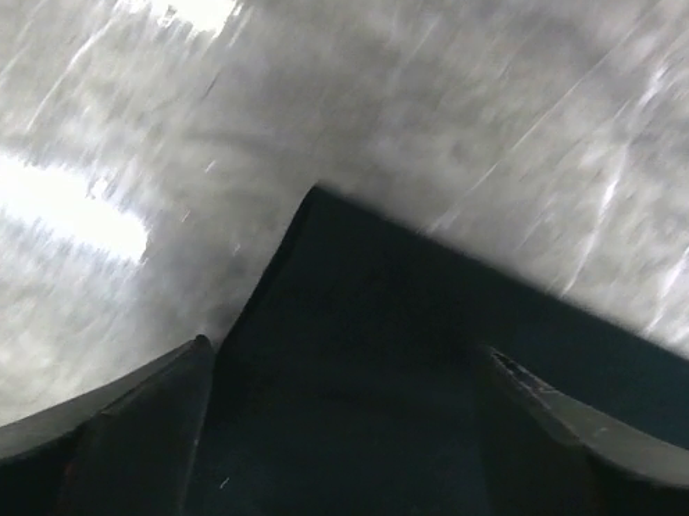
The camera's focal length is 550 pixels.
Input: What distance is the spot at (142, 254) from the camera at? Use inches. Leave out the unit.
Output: 5.7
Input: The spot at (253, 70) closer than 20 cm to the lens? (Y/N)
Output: Y
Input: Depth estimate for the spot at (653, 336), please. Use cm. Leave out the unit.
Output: 17.0
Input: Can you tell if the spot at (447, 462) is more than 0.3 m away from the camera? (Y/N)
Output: N
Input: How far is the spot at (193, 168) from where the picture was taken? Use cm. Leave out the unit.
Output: 13.8
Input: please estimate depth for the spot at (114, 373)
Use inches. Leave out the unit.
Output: 6.1
